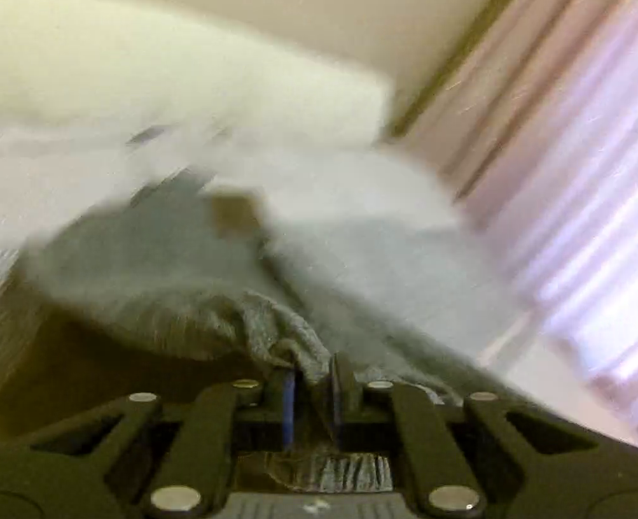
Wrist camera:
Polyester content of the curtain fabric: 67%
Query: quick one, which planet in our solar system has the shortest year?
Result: Mercury
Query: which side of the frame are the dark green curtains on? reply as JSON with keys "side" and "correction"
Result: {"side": "right", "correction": "the curtains are pale pinkish, not dark green"}
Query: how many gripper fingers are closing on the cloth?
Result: Two fingers
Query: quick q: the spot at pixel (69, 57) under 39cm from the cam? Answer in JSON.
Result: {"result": false}
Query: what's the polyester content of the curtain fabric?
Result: The curtain fabric is 67% polyester.
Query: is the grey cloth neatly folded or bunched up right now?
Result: The grey cloth is bunched up and rumpled.
